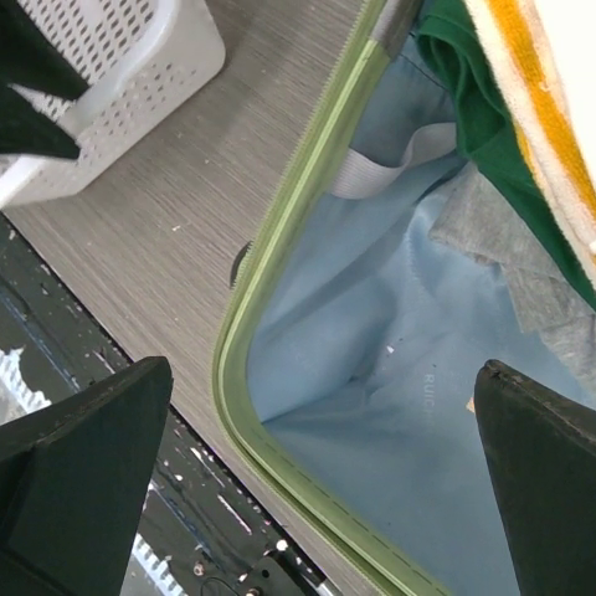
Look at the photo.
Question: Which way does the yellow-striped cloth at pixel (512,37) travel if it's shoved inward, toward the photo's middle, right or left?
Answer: left

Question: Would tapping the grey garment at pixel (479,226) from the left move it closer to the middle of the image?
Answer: no

